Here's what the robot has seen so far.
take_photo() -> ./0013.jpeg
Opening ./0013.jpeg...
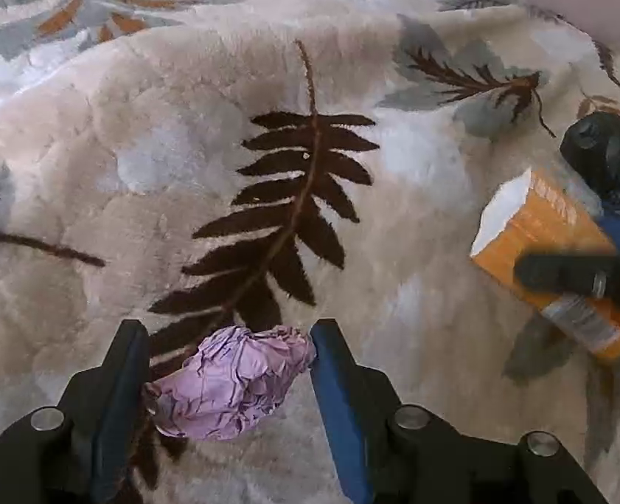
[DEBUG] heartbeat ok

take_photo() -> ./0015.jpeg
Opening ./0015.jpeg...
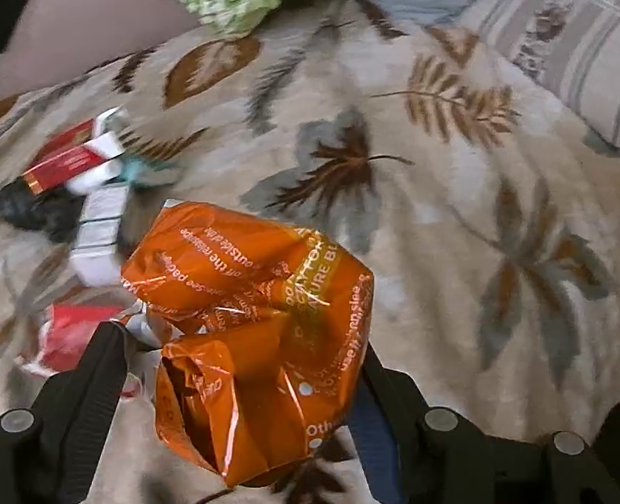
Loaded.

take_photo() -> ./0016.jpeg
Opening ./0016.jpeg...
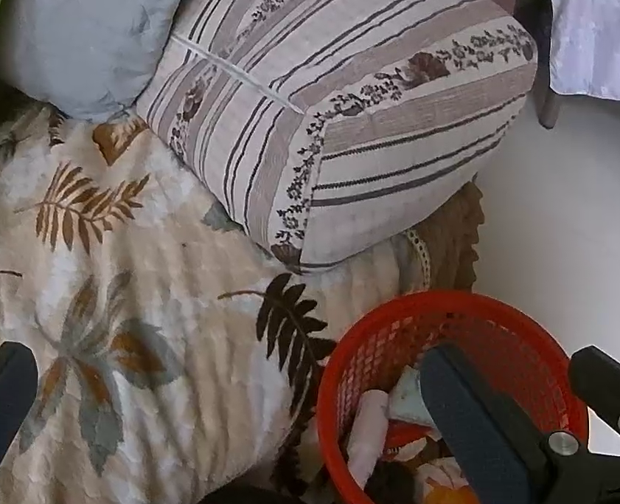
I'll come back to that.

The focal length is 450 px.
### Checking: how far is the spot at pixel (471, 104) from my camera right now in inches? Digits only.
13.4

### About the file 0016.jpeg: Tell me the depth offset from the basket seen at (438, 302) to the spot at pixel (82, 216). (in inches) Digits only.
2.2

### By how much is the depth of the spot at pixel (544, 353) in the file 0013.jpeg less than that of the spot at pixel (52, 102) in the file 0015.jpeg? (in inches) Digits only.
12.1

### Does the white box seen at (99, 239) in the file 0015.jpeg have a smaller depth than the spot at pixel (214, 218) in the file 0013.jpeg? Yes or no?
No

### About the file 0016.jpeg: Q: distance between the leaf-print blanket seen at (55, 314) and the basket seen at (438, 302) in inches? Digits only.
12.5

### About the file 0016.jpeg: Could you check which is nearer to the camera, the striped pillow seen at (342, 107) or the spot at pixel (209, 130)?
striped pillow seen at (342, 107)

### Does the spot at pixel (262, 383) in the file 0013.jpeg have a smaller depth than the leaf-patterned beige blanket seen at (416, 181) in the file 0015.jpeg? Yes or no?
Yes

